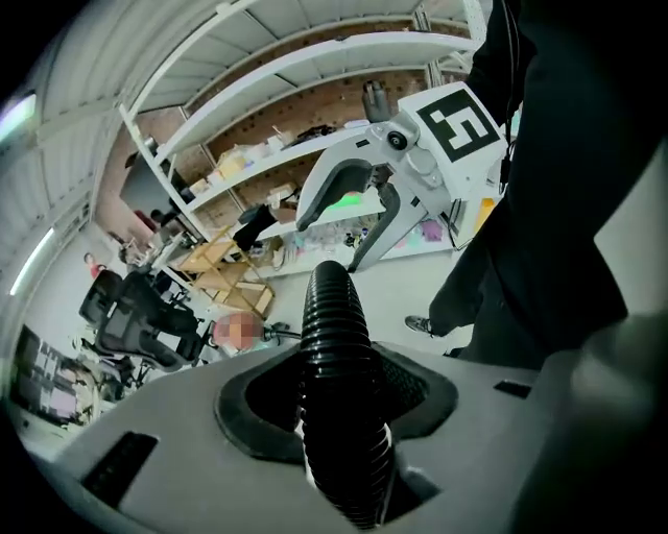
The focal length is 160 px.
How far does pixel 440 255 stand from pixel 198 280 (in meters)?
2.275

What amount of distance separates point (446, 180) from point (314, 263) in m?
1.269

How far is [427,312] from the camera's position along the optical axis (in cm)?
99.7

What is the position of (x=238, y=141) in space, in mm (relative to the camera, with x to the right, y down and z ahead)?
(-869, -1130, 1082)

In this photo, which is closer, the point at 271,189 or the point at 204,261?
the point at 204,261

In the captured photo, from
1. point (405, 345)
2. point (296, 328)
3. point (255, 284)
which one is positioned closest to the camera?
point (405, 345)

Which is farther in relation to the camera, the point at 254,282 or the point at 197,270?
the point at 254,282

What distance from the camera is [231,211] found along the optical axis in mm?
1655

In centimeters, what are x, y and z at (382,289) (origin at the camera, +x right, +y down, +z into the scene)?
(38.3, 19.2, 121.7)

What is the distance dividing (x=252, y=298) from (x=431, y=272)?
1687 millimetres

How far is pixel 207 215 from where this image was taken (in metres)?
1.677

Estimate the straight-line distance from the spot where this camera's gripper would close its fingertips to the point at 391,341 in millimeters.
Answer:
1009

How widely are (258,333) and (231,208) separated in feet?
5.024

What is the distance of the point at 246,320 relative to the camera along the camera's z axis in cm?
87.9

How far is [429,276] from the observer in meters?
1.158

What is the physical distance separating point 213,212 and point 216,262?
1248 mm

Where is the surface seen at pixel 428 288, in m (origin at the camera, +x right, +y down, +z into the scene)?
(0.724, 0.178, 1.104)

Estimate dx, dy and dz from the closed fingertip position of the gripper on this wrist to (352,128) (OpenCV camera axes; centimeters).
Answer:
(7.6, -69.2, 48.8)

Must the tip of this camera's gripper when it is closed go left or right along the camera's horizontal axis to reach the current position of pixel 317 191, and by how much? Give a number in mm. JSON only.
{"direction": "left", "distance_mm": 23}

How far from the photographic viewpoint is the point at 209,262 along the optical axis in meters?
0.838

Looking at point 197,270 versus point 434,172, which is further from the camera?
point 197,270

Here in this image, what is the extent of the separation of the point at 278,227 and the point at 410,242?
1.024 meters

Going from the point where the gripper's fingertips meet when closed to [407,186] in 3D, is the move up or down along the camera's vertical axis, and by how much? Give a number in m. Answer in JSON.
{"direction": "up", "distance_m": 0.124}

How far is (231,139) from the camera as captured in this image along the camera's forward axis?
3.467ft

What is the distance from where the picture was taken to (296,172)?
136.5cm

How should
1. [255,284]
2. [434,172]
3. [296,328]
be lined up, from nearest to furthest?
[434,172]
[296,328]
[255,284]

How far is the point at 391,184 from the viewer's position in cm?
12.8
